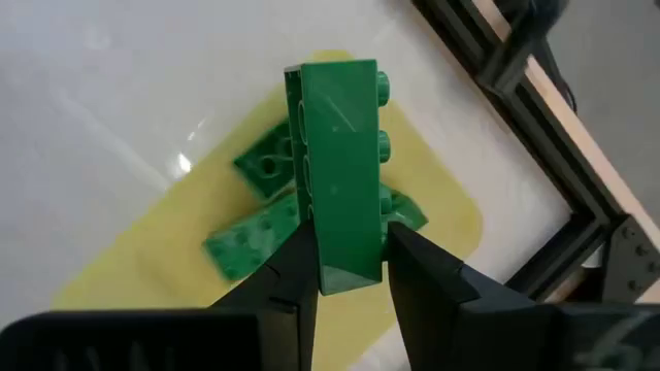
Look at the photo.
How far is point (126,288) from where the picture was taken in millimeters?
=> Maybe 219 millimetres.
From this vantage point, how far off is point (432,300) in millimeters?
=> 71 millimetres or so.
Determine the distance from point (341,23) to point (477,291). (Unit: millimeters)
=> Roughly 193 millimetres in a straight line.
